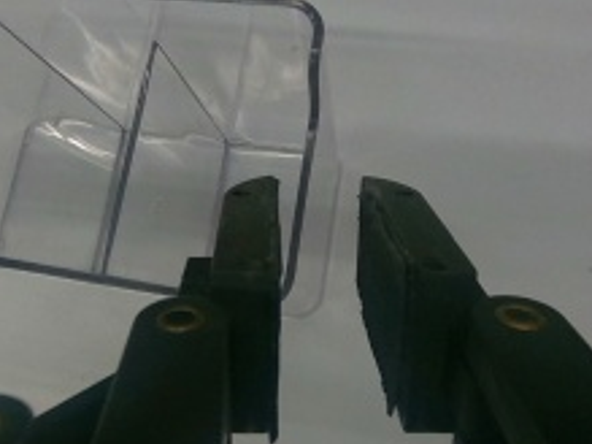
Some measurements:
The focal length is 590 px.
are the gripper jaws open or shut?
The jaws are open, with a gap between them.
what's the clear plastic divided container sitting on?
It's sitting on a plain light grey or white surface.
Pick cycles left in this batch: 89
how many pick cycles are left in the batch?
There are 89 pick cycles left.
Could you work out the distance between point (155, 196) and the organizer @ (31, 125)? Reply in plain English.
A straight line from point (155, 196) to the organizer @ (31, 125) would be 6.5 cm long.
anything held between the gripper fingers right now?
No, nothing
